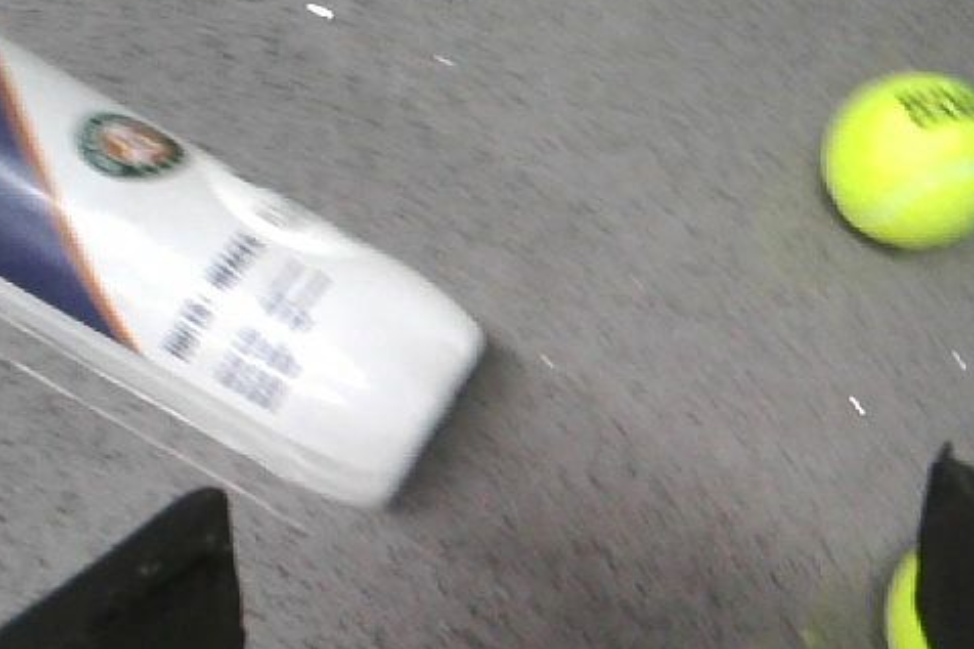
How far must the arm move sideways so the gripper is aligned with the yellow ball near (915,154)?
[A] 127 millimetres right [B] 127 millimetres left
A
How far in the gripper's pointing direction does the yellow ball near (915,154) lie beyond the fingertips?
[A] 270 millimetres [B] 395 millimetres
A
